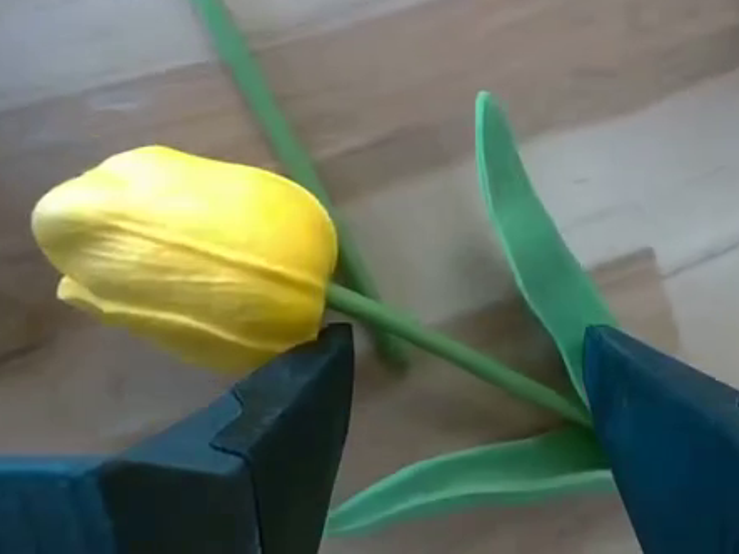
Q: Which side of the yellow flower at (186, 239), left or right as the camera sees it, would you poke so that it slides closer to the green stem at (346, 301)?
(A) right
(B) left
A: B
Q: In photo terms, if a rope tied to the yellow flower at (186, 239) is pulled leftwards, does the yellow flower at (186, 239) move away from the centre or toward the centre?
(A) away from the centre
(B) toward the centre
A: A
